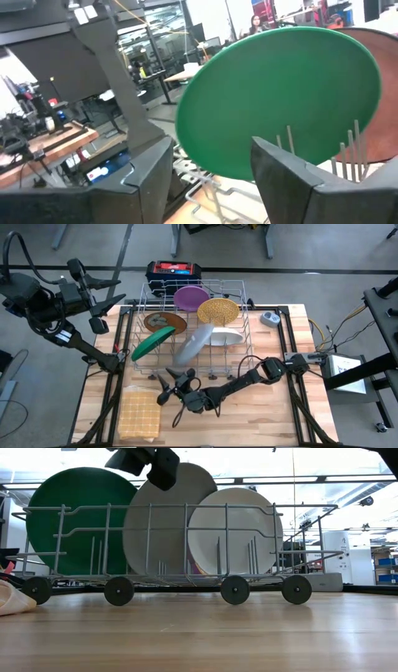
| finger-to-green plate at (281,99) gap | 0.173 m |
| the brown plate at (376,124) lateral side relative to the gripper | right |
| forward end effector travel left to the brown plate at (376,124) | 0.163 m |
